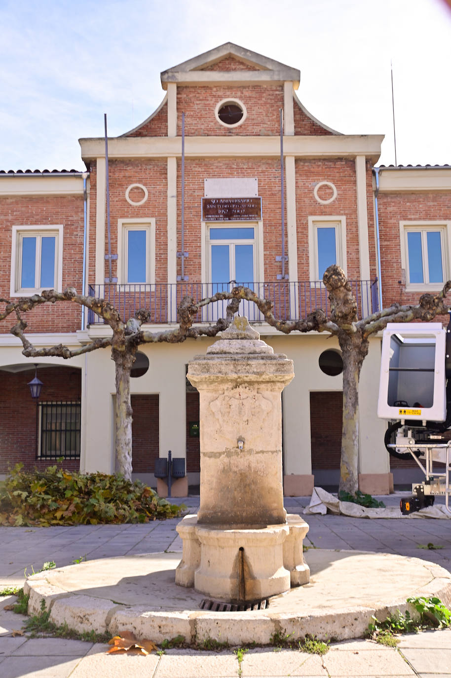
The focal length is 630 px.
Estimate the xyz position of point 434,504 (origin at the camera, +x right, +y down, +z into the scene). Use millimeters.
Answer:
(3988, 3159, 12102)

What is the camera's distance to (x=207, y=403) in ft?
17.5

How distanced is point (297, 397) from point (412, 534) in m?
6.75

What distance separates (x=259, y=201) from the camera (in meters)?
16.7

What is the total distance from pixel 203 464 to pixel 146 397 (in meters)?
13.8

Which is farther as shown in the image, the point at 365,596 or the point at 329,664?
the point at 365,596

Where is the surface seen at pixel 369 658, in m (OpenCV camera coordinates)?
(0.86, 1.91, 3.80)

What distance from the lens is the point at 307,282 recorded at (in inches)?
645

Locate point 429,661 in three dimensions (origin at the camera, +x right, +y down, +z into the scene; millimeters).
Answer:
(1197, 1897, 3730)

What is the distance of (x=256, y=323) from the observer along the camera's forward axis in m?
15.7

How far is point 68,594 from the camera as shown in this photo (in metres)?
4.85

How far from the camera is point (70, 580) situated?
5.47m

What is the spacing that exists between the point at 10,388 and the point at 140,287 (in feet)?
17.6

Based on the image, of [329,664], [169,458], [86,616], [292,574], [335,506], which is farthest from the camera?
[169,458]

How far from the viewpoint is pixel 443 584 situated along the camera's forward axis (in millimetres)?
4949

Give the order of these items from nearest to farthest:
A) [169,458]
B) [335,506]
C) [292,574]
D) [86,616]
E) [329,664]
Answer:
1. [329,664]
2. [86,616]
3. [292,574]
4. [335,506]
5. [169,458]

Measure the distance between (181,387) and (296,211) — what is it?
18.2ft

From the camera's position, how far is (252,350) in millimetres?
5449

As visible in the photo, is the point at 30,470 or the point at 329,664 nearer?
the point at 329,664

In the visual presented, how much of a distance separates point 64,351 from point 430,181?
1063 centimetres

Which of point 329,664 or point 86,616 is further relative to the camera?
point 86,616

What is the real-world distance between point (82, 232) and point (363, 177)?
7645mm

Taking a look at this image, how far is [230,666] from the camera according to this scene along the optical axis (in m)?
3.70
